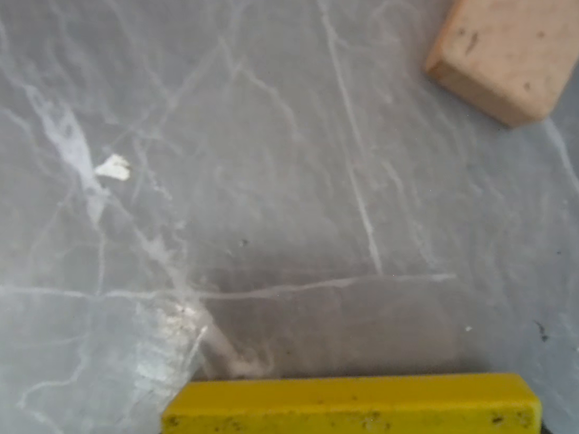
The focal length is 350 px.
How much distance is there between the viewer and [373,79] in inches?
3.61

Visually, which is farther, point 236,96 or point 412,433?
point 236,96

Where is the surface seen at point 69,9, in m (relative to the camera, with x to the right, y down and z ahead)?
(-0.050, -0.045, 0.098)

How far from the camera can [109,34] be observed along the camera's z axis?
9.8 centimetres

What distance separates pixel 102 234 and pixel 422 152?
85mm

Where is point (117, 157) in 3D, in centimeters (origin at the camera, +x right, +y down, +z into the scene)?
(-4.1, -1.3, 9.9)

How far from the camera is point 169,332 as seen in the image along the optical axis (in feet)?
0.329

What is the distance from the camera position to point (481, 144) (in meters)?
0.090

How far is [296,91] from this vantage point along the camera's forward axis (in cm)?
9.4

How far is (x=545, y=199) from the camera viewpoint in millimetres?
89

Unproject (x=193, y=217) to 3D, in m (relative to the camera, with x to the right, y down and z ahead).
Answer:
(-0.024, 0.000, 0.098)

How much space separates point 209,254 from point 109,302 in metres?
0.028

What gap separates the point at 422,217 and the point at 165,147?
6.8cm

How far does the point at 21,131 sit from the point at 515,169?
0.125 meters

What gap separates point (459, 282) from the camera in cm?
9.2

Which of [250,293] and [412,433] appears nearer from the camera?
[412,433]

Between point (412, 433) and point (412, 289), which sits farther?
point (412, 289)

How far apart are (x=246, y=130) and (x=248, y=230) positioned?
0.024m

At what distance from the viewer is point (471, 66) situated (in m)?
0.076

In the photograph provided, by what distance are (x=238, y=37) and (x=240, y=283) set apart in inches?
2.27

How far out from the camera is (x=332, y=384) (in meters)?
0.085
